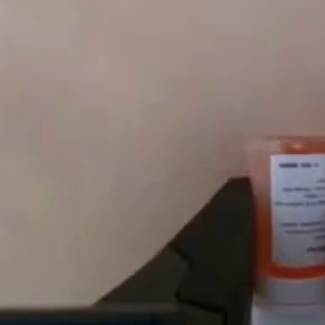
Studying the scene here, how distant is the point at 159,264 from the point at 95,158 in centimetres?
4.4

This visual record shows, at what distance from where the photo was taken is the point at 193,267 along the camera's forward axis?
0.231 feet

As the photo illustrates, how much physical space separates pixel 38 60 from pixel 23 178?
0.024 metres

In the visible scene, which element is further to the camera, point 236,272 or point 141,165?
point 141,165

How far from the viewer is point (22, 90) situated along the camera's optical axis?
0.370 ft

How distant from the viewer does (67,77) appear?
11.1 centimetres

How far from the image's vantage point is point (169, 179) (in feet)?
0.357

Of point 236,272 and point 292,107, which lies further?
point 292,107

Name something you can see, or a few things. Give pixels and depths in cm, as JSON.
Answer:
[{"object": "small orange food-colouring tube", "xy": [294, 184], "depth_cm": 9.1}]

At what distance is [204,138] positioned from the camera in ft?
0.353

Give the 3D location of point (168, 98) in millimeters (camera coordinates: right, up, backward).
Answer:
(1, 13, -109)

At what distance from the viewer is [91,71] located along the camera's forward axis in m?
0.111

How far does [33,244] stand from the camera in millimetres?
113

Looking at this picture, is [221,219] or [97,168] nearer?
[221,219]

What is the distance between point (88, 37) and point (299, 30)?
0.043 meters

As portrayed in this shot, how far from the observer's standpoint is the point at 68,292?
4.42 inches

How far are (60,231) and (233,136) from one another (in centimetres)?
3.9

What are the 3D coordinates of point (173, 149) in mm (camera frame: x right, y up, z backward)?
(2, 3, -109)
